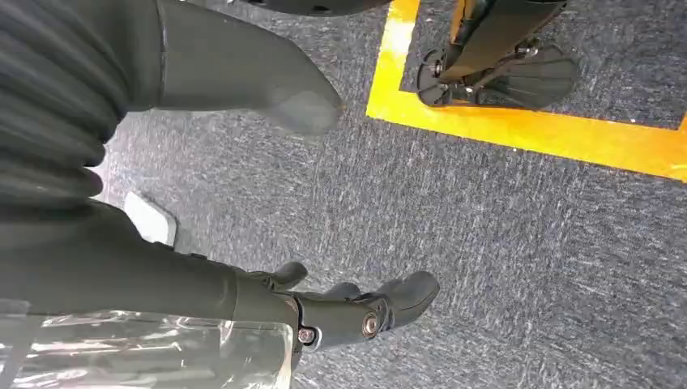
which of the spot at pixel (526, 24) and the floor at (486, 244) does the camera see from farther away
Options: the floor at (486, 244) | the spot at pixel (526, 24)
the floor at (486, 244)
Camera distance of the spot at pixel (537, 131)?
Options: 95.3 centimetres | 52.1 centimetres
52.1 centimetres
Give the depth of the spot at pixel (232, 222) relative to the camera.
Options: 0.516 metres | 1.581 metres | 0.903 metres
0.903 metres
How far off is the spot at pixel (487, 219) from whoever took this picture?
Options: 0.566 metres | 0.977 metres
0.566 metres
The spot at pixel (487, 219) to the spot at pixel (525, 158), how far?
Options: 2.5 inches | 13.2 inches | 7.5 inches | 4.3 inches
4.3 inches
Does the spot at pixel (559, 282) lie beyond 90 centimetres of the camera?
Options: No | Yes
No
